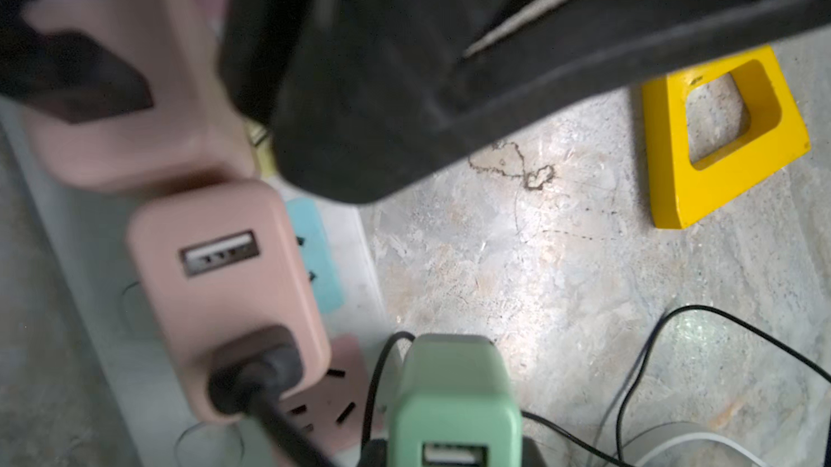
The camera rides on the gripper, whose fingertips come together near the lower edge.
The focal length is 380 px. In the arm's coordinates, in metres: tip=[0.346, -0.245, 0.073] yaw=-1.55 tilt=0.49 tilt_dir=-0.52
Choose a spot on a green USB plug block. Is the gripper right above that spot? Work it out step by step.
Green USB plug block: at (454, 415)
Spot straight below the gripper: (450, 455)
Gap right in the image ≈ -0.007 m
Gap up in the image ≈ 0.024 m
Image right, in the arm's axes = (cos(yaw), sin(yaw)) = (cos(-1.55), sin(-1.55)) = (0.021, -1.000)
Image up, in the arm's axes = (-sin(yaw), cos(yaw)) = (1.000, 0.021)
Move = gap right · image right + gap up · image up = -0.007 · (0.021, -1.000) + 0.024 · (1.000, 0.021) = (0.024, 0.008) m
Goal = tip + move = (0.346, -0.245) + (0.024, 0.008) = (0.370, -0.237) m
Length of the move = √(0.024² + 0.008²) = 0.025 m
Lined up (within 0.02 m)? 0.025 ≥ 0.02, so no
